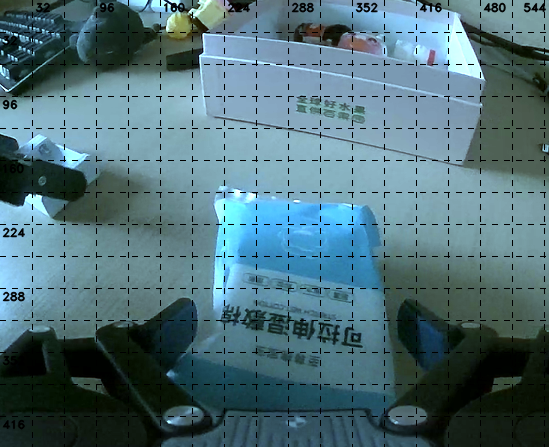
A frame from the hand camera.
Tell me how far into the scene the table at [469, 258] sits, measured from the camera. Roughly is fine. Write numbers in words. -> Nineteen centimetres
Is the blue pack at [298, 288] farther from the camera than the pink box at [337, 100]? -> No
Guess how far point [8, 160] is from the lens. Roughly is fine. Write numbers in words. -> Fifteen centimetres
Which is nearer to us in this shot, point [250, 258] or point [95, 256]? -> Point [250, 258]
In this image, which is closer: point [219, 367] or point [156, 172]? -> Point [219, 367]
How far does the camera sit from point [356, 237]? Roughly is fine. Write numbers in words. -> Thirteen centimetres
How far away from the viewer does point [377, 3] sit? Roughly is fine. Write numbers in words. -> Thirty-four centimetres
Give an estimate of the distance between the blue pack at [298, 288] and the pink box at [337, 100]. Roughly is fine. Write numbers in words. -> Sixteen centimetres
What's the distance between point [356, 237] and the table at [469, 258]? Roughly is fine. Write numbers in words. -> Ten centimetres
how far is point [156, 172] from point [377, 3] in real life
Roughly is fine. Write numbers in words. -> Twenty-eight centimetres
